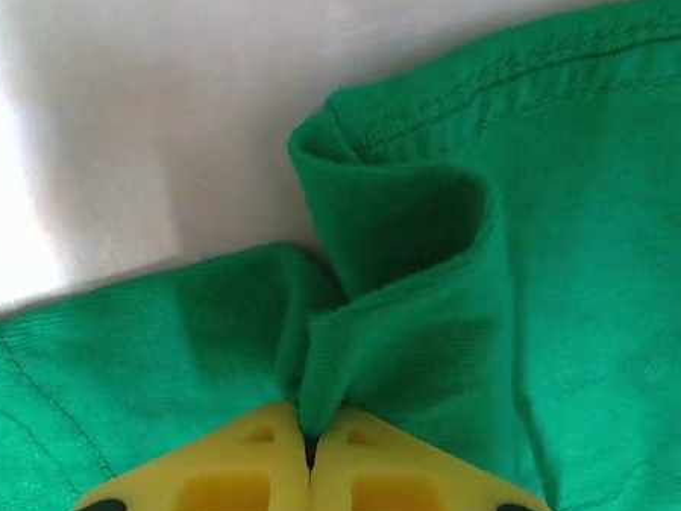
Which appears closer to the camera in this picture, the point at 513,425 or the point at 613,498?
the point at 513,425

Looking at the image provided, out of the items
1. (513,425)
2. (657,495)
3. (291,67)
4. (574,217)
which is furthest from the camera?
(657,495)

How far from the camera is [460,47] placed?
0.08 meters

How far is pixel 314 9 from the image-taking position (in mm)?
71

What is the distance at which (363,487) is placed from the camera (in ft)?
0.24

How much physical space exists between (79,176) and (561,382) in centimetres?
9.3

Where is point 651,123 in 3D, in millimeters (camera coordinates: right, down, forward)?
(45, -19, 87)

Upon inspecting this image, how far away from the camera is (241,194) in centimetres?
8.3

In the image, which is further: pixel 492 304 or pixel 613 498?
pixel 613 498

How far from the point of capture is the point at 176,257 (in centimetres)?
8.6

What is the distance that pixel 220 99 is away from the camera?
0.242ft

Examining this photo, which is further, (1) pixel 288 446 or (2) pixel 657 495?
(2) pixel 657 495

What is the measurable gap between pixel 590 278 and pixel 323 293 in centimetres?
4.7

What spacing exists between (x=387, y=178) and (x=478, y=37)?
0.02 metres

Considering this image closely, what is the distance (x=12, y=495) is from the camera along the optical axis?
10.1 centimetres

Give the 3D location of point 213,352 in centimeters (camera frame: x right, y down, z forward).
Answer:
(-2.0, 1.5, 9.4)

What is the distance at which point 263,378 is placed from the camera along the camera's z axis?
9.8cm

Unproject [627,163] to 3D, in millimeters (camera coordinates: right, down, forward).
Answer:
(43, -14, 90)

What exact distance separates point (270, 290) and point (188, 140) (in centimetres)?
2.6

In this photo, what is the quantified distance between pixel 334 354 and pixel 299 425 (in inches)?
0.48

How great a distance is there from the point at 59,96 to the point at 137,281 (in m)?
0.03

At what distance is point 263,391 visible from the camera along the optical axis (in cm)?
10.0

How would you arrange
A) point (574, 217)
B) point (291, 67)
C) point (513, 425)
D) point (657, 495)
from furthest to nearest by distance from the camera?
point (657, 495) > point (513, 425) > point (574, 217) > point (291, 67)
